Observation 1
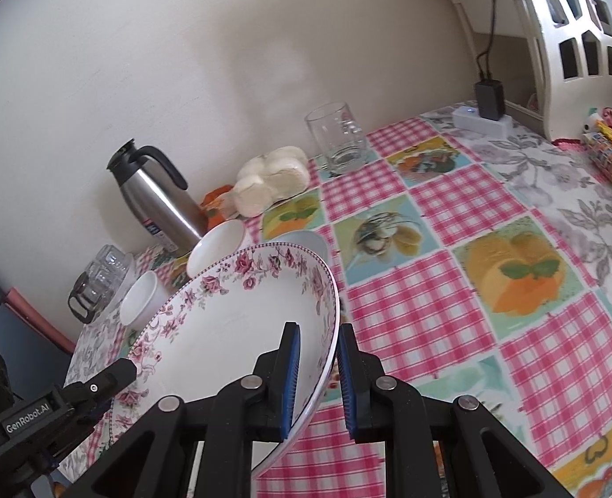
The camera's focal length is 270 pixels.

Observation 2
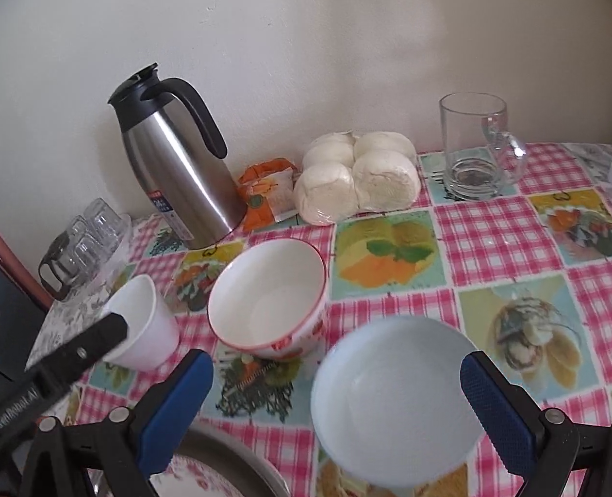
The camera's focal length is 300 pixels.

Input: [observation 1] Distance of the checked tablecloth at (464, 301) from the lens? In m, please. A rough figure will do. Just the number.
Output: 0.22
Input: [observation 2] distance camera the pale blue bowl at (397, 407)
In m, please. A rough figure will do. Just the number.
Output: 0.17
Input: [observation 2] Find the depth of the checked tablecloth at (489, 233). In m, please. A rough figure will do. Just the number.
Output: 0.27
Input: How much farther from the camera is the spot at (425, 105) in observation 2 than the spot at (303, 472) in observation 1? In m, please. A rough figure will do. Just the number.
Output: 0.22
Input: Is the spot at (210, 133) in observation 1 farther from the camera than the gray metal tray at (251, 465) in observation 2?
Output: yes
